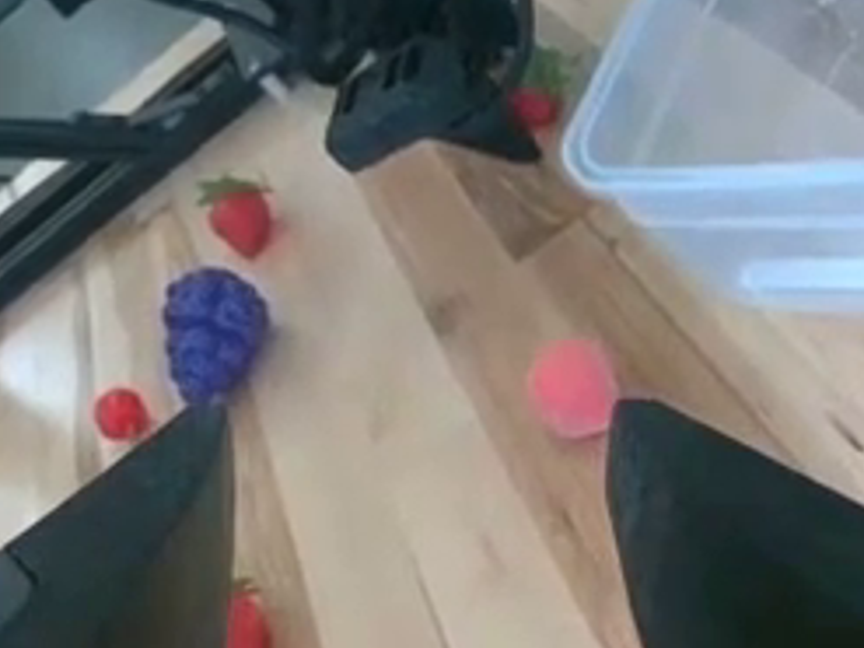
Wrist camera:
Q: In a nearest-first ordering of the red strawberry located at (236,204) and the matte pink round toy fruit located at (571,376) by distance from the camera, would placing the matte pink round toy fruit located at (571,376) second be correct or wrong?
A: wrong
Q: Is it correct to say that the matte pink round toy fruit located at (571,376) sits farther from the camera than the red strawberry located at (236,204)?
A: no
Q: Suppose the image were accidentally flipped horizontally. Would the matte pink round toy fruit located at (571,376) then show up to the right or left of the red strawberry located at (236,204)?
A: left
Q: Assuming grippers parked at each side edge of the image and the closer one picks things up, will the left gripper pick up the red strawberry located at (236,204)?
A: yes
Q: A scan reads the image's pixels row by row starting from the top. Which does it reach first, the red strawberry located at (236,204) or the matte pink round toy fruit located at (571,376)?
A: the red strawberry
